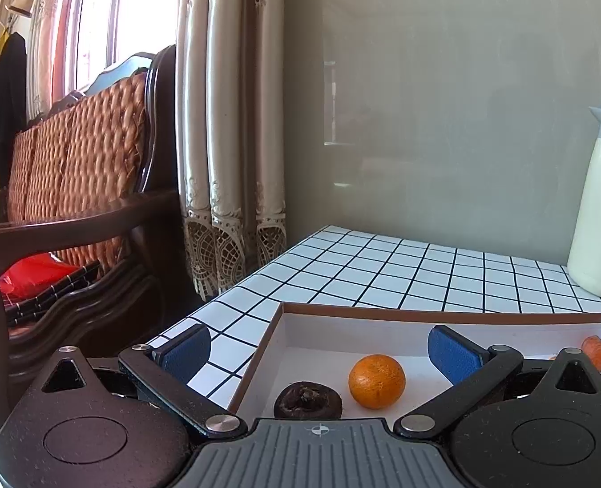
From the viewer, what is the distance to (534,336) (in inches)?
9.13

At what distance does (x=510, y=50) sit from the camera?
0.391 meters

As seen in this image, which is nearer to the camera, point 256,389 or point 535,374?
point 535,374

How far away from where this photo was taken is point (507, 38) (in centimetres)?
38.5

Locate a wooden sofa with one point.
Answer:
(67, 216)

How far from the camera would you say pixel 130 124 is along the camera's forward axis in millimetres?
636

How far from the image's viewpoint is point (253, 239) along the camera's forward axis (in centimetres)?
62.4

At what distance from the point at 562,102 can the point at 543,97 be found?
34mm

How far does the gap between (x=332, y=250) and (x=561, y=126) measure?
43.2cm

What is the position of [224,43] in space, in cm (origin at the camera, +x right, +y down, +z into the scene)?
(-13.3, -34.0, 48.2)

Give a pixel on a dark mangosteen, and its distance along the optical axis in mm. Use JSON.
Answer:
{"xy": [308, 399], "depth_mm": 191}

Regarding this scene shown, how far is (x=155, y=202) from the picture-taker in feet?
2.000

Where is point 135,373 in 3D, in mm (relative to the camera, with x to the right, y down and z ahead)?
(-46, 35, 79)

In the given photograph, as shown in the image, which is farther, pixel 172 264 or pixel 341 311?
pixel 172 264

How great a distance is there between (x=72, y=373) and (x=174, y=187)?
2.037 feet

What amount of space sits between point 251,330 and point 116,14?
4.595 ft

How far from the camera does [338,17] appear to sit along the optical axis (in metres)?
0.513

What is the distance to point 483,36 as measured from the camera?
1.326 feet

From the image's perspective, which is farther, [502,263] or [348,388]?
[502,263]
